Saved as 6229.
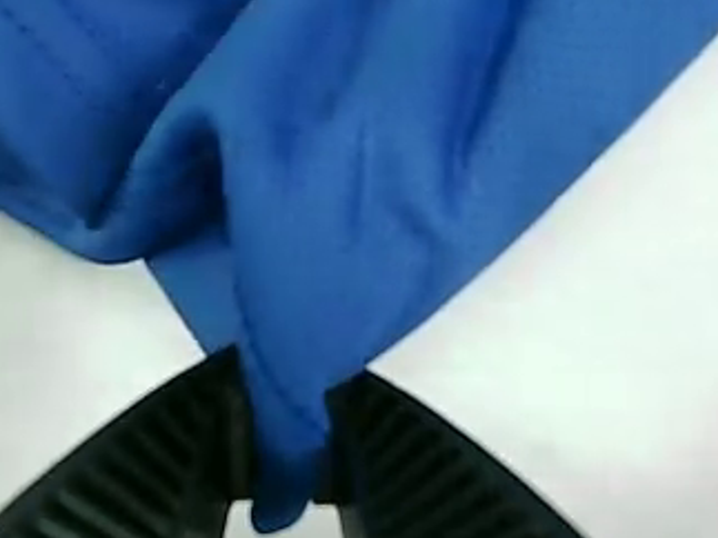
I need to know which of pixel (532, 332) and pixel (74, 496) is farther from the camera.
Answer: I think pixel (532, 332).
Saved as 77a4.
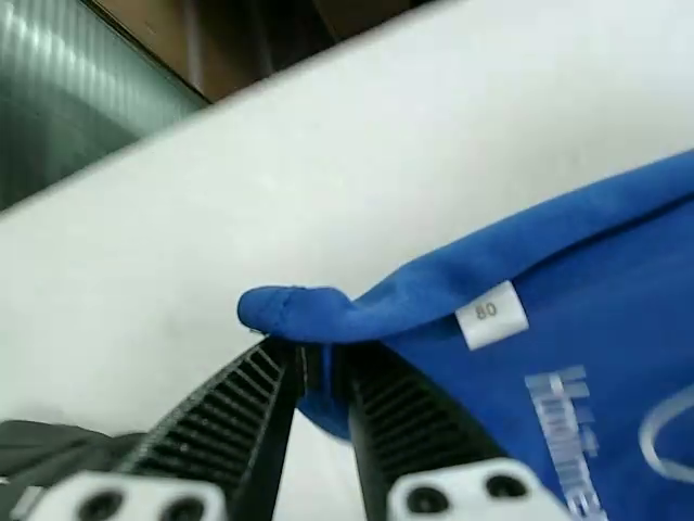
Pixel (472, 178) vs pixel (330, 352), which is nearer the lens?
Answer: Closer: pixel (330, 352)
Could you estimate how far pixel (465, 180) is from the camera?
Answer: 0.277 m or so.
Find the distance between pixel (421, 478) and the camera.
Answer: 0.075 m.
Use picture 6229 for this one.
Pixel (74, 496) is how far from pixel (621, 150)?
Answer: Looks like 0.125 m.
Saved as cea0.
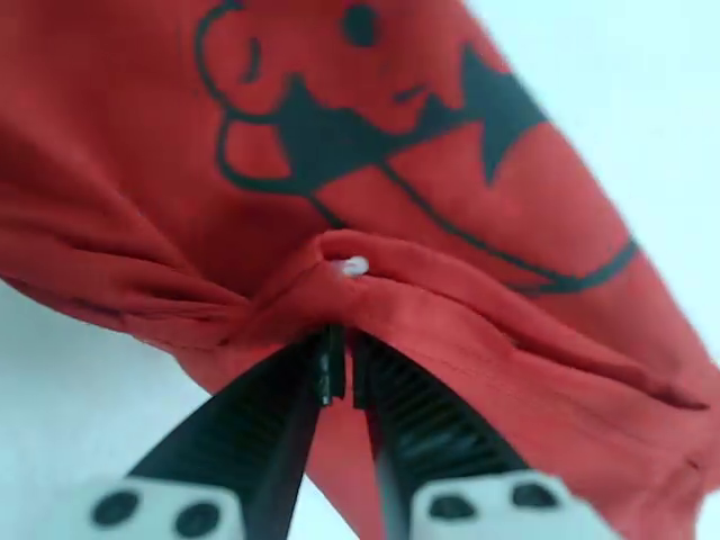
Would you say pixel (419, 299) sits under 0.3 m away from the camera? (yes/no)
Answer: Yes
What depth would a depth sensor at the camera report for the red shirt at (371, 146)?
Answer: Roughly 0.136 m from the viewpoint.
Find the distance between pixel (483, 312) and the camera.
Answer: Roughly 0.147 m from the viewpoint.
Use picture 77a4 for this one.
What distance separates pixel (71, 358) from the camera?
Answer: About 0.341 m.
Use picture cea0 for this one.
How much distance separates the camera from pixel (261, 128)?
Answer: Pixel (261, 128) sits about 0.133 m away.
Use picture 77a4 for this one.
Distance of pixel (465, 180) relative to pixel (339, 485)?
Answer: Looks like 0.180 m.
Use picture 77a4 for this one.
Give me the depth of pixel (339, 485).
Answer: Approximately 0.261 m.
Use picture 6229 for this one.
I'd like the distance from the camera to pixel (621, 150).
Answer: I'd estimate 0.188 m.
